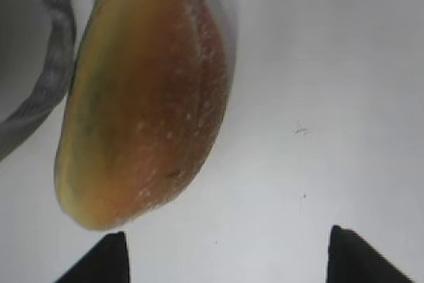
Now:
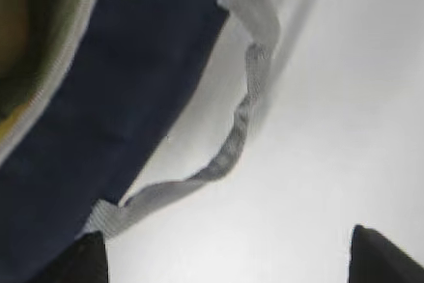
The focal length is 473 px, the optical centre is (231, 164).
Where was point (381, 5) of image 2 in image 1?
out of view
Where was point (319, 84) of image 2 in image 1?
out of view
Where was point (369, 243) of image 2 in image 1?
on the gripper
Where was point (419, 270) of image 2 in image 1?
on the gripper
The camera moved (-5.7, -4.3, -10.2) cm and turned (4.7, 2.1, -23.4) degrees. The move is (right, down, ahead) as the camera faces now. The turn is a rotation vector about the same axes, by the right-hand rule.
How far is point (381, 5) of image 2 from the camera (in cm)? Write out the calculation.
Same point in image 1: out of view, so can't triangulate
Depth: about 32.8 cm
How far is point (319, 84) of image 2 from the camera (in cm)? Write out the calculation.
Same point in image 1: out of view, so can't triangulate
Depth: about 33.6 cm
